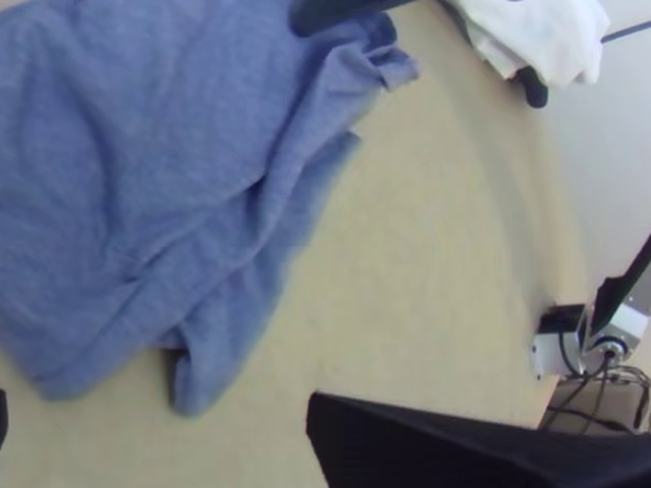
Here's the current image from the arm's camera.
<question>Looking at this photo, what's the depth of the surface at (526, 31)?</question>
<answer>0.499 meters</answer>
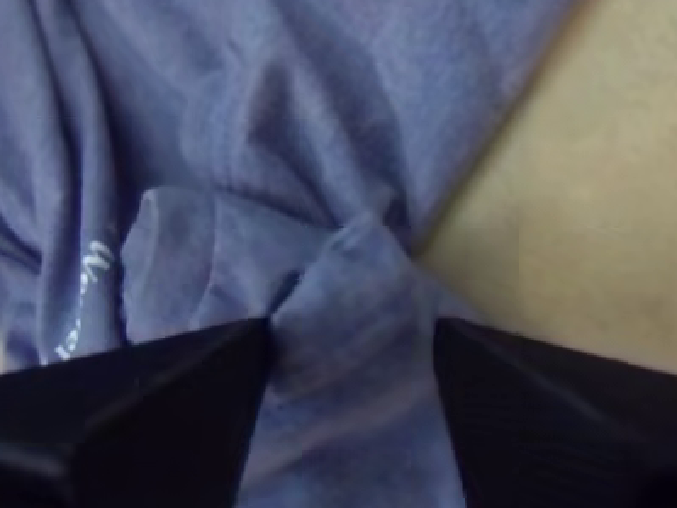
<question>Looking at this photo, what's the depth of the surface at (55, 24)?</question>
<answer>0.156 meters</answer>
